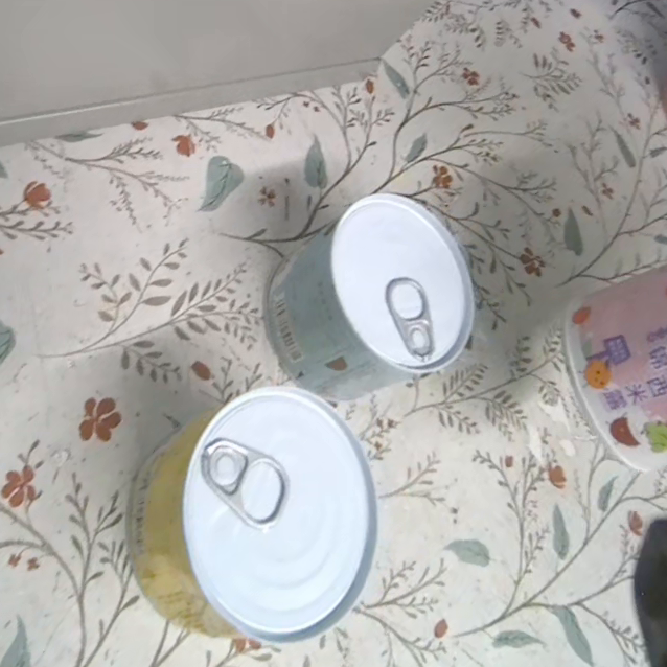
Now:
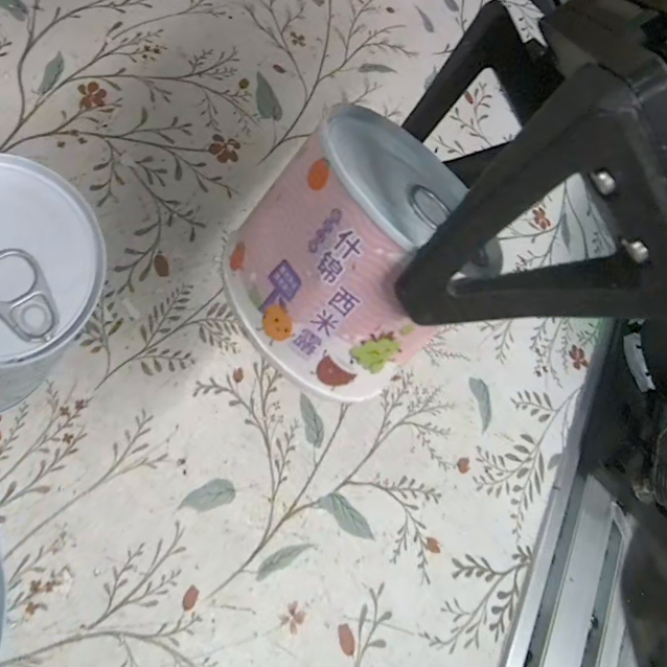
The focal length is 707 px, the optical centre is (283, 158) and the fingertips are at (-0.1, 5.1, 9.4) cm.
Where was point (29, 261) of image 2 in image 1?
[421, 295]
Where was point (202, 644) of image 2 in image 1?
out of view
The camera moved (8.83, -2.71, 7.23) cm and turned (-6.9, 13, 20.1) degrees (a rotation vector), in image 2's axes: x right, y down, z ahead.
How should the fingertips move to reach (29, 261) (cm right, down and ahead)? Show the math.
Same point in image 1: (421, 295)
Lens distortion: small
Corrected for the turn = (421, 295) rotated by (6.9, -13, -20.1) degrees = (284, 181)
Disparity in x = 284 − 29 = 255 px
Pixels from centre = 284 − 283 = 1 px
Depth = (focal length × move right − pixels from centre × move ahead) / disparity = (707 × 8.83 − 1 × 7.23) / 255 = (6242.81 − 7.23) / 255 = 6235.58 / 255 = 24.5 cm
Right of the camera ≈ -8.8 cm
Down from the camera ≈ 3.3 cm
From the fingertips = (right, down, depth) − fingertips = (-8.8, 3.3, 24.5) − (-0.1, 5.1, 9.4) = (-8.7, -1.8, 15.1) cm
Would closing now pinch that exact spot? no
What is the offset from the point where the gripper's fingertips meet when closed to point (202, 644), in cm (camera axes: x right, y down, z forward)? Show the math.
Same point in image 1: out of view, so can't triangulate
Depth ≈ 26.8 cm
Right of the camera ≈ -3.1 cm
Down from the camera ≈ 17.3 cm
From the fingertips = (right, down, depth) − fingertips = (-3.1, 17.3, 26.8) − (-0.1, 5.1, 9.4) = (-3.0, 12.2, 17.4) cm
Would closing now pinch that exact spot? no
